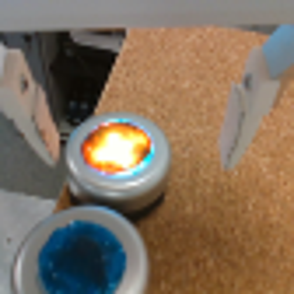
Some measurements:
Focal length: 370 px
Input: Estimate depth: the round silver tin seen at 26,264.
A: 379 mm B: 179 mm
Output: B
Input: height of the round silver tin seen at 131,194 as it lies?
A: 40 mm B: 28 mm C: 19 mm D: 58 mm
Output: A
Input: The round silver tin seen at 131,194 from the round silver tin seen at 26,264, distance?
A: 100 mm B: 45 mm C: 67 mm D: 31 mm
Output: C
